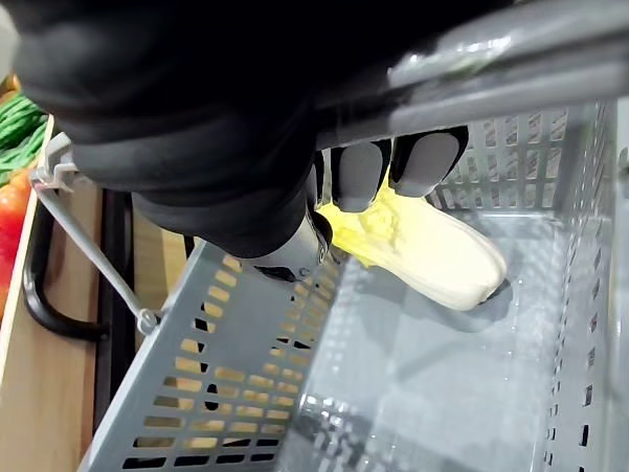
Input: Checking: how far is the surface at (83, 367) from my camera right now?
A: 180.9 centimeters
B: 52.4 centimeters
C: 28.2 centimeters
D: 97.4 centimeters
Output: C
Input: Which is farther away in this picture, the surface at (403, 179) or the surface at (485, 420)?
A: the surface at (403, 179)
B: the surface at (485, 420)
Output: B
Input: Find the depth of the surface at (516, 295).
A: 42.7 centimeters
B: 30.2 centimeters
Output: B
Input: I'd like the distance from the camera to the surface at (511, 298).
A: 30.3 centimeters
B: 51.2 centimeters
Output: A
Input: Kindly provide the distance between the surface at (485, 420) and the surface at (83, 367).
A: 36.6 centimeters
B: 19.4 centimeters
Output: A
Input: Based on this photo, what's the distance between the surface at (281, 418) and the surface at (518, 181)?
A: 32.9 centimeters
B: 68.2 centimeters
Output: A
